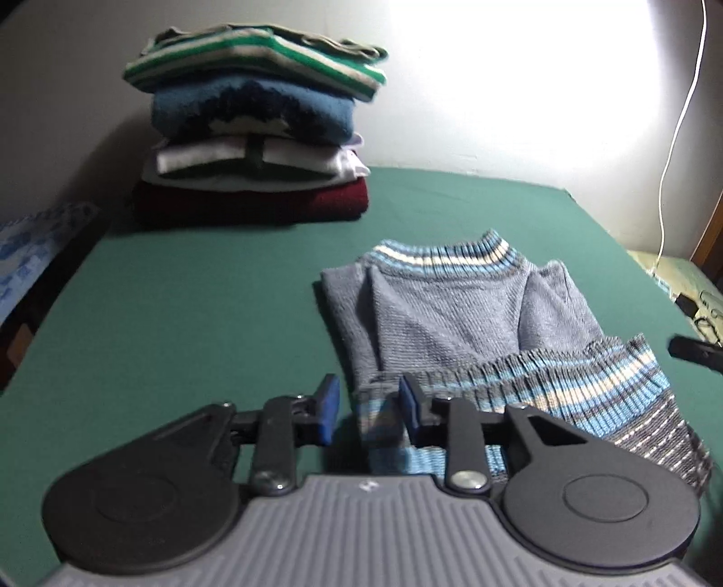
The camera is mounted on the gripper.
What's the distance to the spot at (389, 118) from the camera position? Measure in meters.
0.493 meters

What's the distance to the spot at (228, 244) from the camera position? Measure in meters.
0.319 meters

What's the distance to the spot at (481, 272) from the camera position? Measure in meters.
0.301 meters

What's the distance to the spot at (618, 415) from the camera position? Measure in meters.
0.173 meters

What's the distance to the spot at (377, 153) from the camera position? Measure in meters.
0.530 meters

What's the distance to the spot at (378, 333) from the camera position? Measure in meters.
0.218 meters

